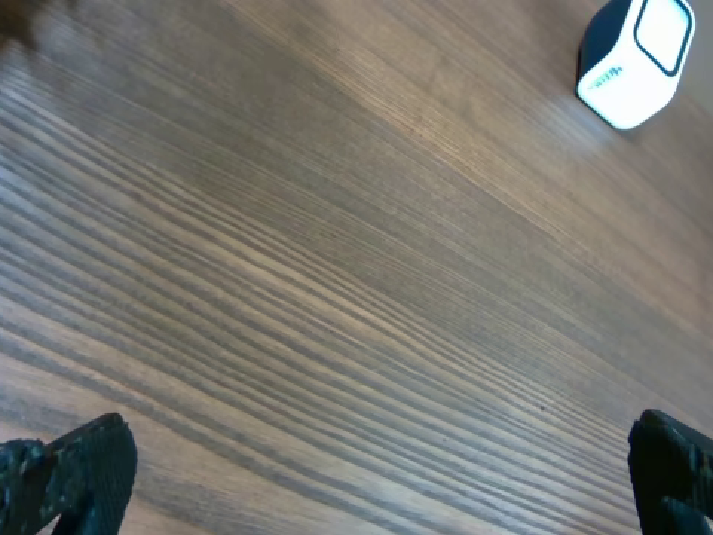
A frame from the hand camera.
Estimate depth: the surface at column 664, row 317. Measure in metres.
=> That's 0.433 m.
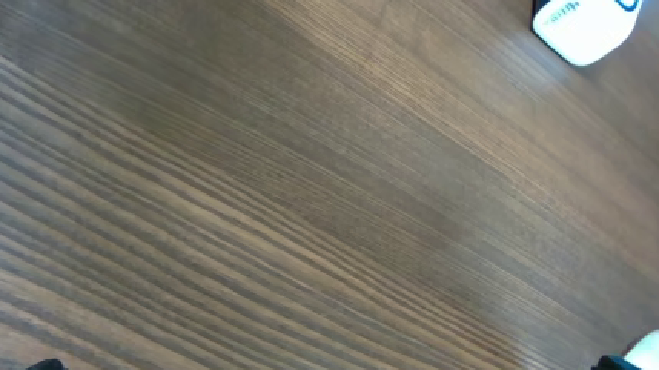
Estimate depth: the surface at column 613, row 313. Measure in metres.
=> That's 0.408 m.
